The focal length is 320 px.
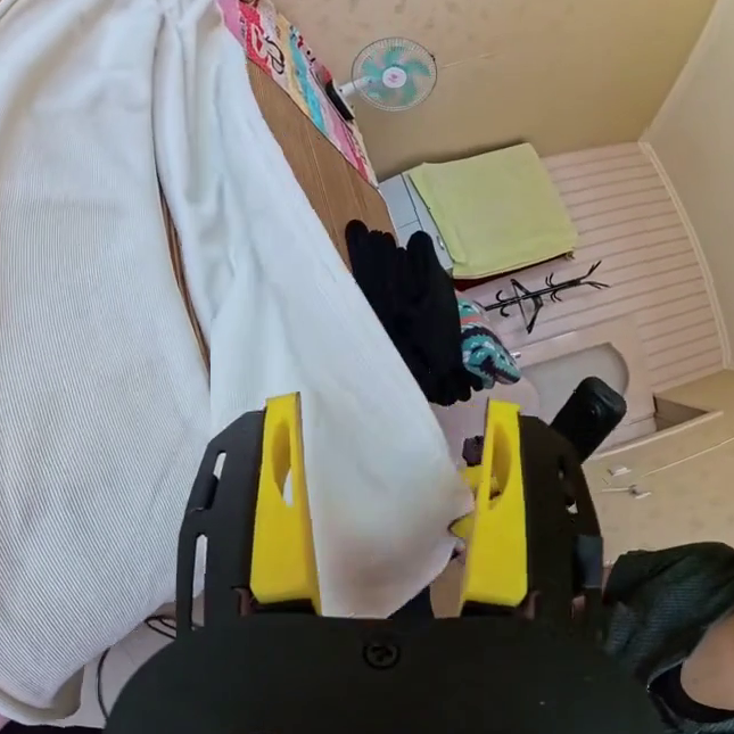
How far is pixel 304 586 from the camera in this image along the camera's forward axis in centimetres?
5.9

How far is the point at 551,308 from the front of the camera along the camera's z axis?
220.1cm

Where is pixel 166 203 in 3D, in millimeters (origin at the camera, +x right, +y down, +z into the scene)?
(-204, -169, 273)

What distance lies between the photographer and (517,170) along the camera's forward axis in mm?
1927

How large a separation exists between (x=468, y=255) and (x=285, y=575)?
2284 millimetres

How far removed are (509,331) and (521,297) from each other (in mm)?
283

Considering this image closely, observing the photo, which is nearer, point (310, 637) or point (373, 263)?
point (310, 637)

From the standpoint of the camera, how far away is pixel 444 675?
3.6 centimetres

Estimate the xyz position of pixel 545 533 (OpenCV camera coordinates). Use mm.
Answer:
(43, 40, 64)

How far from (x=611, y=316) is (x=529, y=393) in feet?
2.983

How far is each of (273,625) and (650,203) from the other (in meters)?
3.233

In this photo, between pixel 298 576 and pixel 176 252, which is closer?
pixel 298 576

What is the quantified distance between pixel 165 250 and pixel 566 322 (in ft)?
8.443

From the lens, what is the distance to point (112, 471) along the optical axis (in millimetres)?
164

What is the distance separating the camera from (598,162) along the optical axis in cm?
192.1

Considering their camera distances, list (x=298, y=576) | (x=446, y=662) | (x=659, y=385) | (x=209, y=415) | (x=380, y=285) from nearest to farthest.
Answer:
(x=446, y=662) < (x=298, y=576) < (x=209, y=415) < (x=380, y=285) < (x=659, y=385)

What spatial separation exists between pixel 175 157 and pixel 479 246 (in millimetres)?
2110

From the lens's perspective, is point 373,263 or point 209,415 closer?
point 209,415

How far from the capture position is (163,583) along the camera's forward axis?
0.171m

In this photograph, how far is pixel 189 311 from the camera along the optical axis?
271 mm

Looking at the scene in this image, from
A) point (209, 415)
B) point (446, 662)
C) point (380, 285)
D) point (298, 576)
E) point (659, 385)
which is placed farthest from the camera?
point (659, 385)

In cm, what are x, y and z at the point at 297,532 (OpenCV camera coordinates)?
(-1.7, 3.9, 7.1)

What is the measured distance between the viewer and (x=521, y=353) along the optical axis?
231.1cm
